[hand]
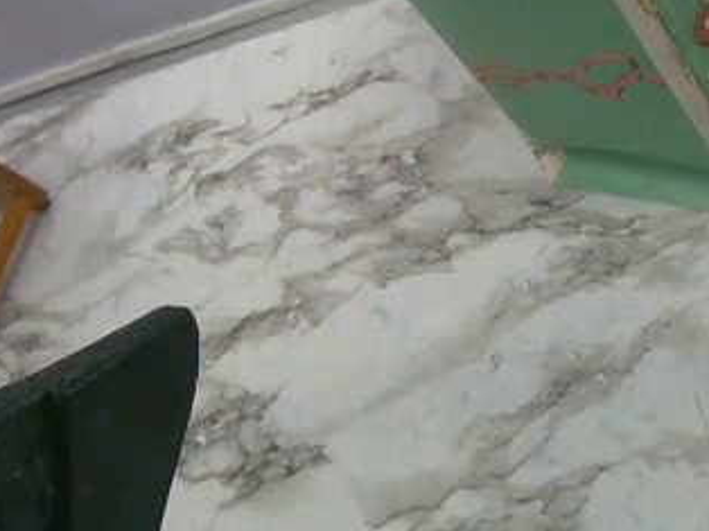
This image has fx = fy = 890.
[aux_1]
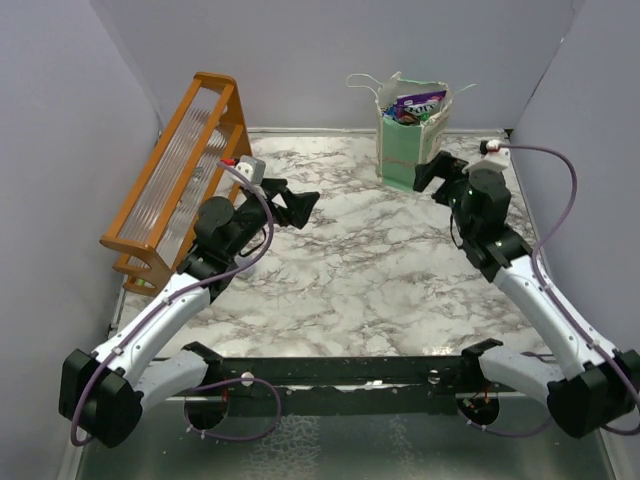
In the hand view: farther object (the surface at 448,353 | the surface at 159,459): the surface at 448,353
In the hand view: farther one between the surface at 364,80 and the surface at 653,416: the surface at 364,80
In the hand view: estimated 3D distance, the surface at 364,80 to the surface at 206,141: 12.7 cm
